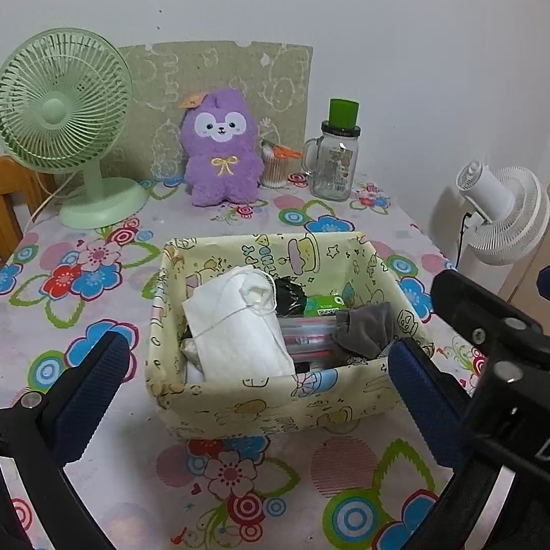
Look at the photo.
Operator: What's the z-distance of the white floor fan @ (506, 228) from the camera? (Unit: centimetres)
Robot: 58.7 centimetres
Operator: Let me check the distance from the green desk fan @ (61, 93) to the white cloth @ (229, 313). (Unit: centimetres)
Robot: 34.1 centimetres
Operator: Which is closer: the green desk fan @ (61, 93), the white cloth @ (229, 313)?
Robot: The white cloth
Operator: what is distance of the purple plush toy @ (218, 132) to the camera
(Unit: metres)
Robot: 0.501 metres
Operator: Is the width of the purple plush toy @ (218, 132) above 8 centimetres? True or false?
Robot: True
